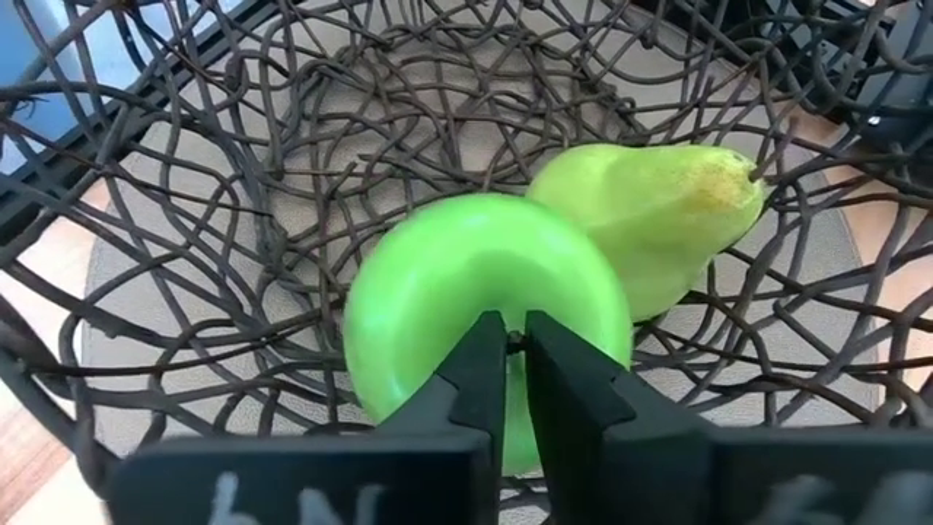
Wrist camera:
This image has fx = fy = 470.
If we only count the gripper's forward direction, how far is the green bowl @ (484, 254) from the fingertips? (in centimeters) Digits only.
0.6

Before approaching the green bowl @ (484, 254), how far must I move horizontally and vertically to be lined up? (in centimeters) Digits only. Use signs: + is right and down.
[-0.7, -1.9]

